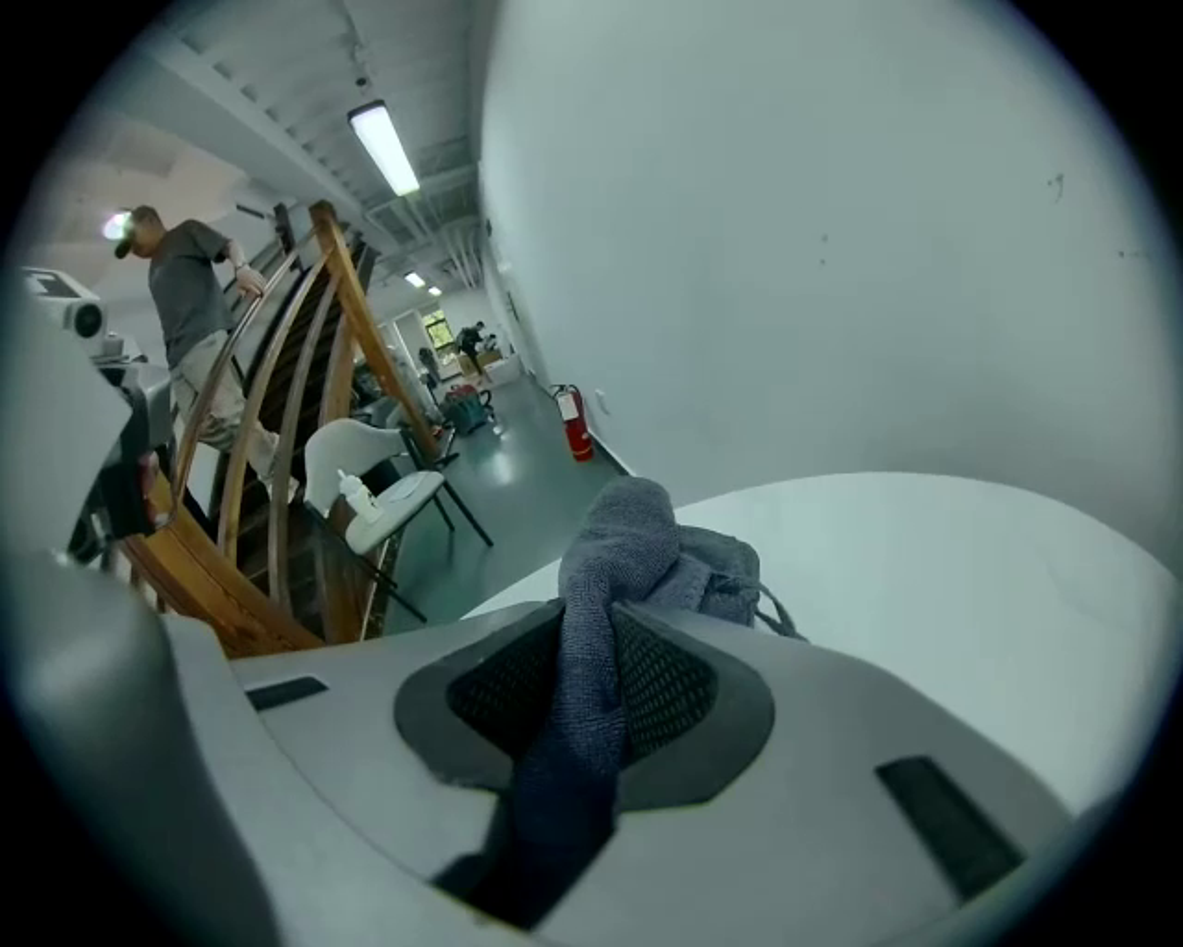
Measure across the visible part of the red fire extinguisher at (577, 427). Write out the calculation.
Physical size ~ 46.1 cm
Endpoints: (563, 385), (588, 458)
Size in the image = sqrt((588 - 563)**2 + (458 - 385)**2) = 77 px
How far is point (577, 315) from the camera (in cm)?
110.5
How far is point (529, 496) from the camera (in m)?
1.60
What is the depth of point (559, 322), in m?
1.41
